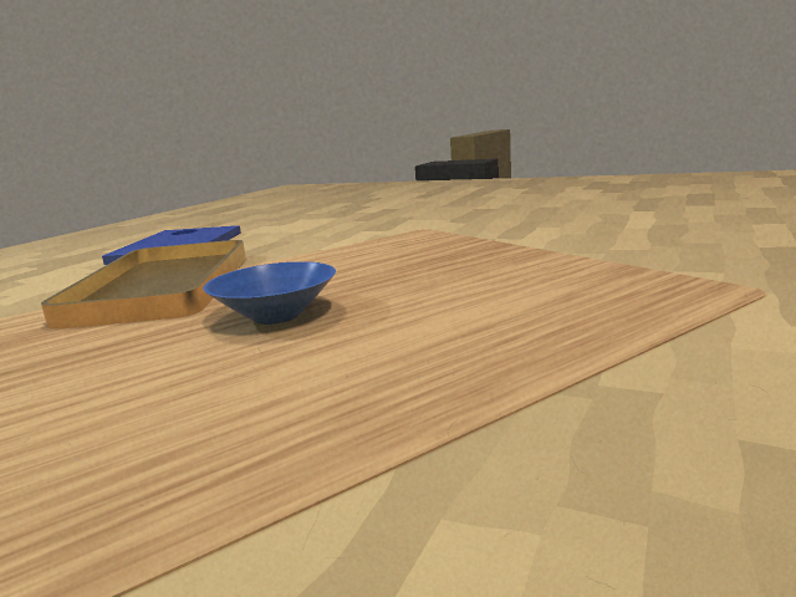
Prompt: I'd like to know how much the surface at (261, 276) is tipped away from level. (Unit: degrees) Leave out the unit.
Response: 45

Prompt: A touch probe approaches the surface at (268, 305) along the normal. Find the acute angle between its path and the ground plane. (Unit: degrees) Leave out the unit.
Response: 45

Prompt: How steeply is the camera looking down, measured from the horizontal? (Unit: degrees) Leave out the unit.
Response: 17

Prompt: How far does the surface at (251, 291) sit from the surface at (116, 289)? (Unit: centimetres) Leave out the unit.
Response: 17.5

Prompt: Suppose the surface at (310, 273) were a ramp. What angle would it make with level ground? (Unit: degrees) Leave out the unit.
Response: 45

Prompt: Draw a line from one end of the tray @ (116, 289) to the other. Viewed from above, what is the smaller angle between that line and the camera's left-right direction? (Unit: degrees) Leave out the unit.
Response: 86

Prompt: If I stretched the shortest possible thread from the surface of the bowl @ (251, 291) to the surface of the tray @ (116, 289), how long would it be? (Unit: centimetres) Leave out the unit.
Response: 2.8

